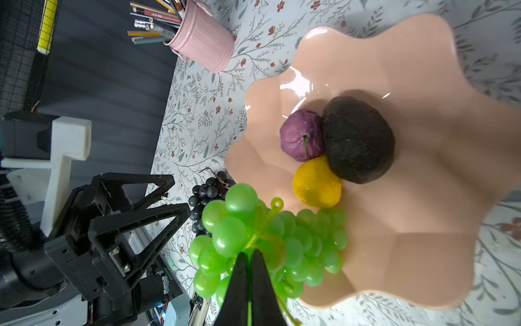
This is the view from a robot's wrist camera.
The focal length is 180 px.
**Question:** Is the purple fruit near (301, 129) small enough across to fit a 3 centimetres opening?
**Answer:** Nope.

